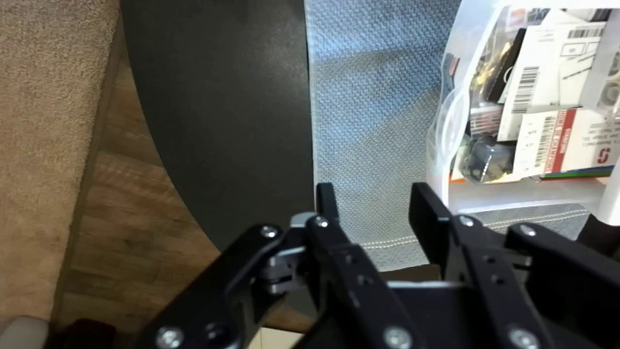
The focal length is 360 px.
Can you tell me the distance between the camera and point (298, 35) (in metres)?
0.331

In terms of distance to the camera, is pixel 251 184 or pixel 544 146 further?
pixel 251 184

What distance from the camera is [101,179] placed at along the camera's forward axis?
4.110 feet

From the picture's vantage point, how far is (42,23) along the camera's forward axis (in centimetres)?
95.3

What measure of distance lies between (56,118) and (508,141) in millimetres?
1269

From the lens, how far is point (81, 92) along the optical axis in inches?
42.23

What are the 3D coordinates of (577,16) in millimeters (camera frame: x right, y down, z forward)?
(170, -102, 228)

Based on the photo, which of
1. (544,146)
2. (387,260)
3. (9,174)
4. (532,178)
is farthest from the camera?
(9,174)

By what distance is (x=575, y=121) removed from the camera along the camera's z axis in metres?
0.262

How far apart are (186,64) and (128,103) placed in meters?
0.914

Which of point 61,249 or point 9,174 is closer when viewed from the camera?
point 9,174

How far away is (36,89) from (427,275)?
1183 mm

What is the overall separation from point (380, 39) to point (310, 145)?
132 millimetres

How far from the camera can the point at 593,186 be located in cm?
28.7

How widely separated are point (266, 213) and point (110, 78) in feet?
2.922

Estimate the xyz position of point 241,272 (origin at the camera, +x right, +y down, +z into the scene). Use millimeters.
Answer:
(-20, 27, 100)

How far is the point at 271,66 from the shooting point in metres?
0.343

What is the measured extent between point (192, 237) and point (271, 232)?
143.8 cm

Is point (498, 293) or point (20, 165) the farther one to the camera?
point (20, 165)

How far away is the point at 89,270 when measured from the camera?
1.487 metres

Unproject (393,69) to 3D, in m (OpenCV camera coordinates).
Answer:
(0.082, -0.108, 0.361)

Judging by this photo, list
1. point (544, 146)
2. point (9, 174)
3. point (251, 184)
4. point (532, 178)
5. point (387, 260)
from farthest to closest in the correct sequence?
point (9, 174) > point (387, 260) > point (251, 184) > point (532, 178) > point (544, 146)

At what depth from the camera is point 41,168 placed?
47.10 inches
